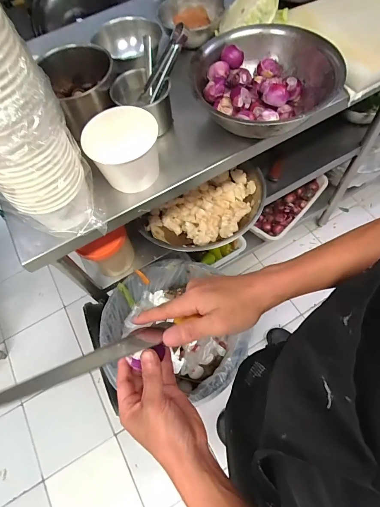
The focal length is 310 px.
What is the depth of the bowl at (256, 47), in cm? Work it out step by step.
Edge pixels: (190, 79), (346, 79)
Real size ~ 31.9 cm
Apparent size = 346 - 190 = 156 px
Depth = focal length * real size / apparent size = 310 * 31.9 / 156 = 63.4 cm
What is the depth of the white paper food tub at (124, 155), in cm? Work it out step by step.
Edge pixels: (124, 106), (124, 193)
Real size ~ 16.6 cm
Apparent size = 193 - 106 = 87 px
Depth = focal length * real size / apparent size = 310 * 16.6 / 87 = 59.1 cm
